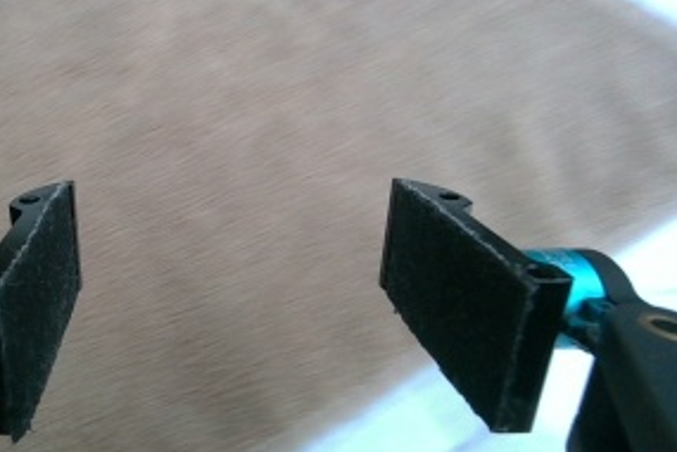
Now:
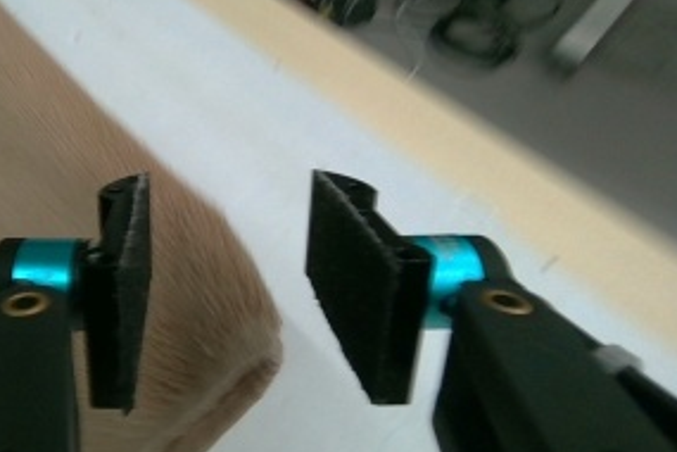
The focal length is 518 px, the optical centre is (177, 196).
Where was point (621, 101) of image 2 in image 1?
out of view
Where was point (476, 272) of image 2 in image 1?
on the gripper
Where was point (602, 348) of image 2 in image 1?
on the gripper
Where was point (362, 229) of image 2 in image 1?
on the gripper
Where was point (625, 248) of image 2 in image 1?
out of view
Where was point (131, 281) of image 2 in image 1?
on the gripper
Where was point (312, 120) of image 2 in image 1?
out of view
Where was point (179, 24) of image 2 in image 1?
out of view
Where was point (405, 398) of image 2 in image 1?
on the gripper
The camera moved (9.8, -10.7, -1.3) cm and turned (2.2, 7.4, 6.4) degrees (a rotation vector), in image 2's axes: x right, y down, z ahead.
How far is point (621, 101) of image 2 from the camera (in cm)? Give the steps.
In image 1: out of view, so can't triangulate
Estimated depth ~ 117.9 cm
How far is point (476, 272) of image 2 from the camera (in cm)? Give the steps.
In image 1: it moves with the camera, so can't triangulate
Estimated depth ~ 7.5 cm
